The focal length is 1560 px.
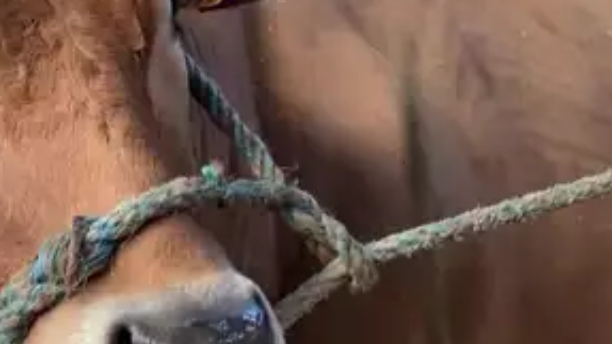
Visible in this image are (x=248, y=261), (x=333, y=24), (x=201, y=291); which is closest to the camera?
(x=201, y=291)

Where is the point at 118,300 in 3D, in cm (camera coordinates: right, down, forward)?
(-16, 11, 133)

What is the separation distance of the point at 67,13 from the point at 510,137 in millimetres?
873

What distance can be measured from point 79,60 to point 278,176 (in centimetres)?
27

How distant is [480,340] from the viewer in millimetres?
2026

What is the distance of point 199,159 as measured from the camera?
1752 millimetres

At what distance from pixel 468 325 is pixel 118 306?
2.59ft

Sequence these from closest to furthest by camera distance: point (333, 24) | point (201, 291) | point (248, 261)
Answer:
point (201, 291), point (248, 261), point (333, 24)

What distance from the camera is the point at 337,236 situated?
1.54 m

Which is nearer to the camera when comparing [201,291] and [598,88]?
[201,291]

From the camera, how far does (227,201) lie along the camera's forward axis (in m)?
1.47

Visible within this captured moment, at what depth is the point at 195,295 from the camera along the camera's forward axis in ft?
4.28

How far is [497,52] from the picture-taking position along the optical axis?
2271 millimetres

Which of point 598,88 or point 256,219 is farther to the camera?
point 598,88

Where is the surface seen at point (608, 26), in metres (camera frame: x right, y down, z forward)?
(0.49, -0.23, 2.51)

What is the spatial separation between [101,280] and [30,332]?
10cm

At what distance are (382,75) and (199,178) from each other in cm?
66

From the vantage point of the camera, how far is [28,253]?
1434 mm

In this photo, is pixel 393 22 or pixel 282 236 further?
pixel 393 22

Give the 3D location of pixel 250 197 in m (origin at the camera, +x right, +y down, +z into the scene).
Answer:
(-0.05, 0.02, 1.48)

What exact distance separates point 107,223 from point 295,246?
50cm

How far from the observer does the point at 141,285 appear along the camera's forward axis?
4.36ft

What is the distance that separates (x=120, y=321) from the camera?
1304 millimetres
